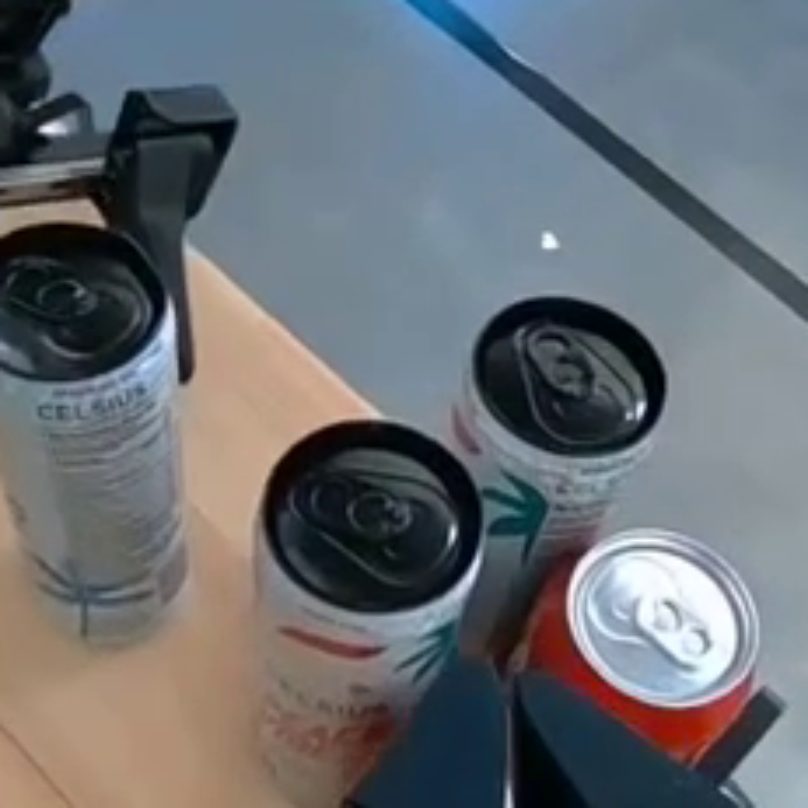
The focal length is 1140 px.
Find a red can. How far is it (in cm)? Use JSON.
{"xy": [645, 673], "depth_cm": 29.9}
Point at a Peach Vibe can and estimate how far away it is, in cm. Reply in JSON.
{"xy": [372, 599], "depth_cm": 26.6}
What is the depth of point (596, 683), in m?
0.30
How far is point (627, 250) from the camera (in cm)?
199.1
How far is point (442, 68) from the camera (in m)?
2.19
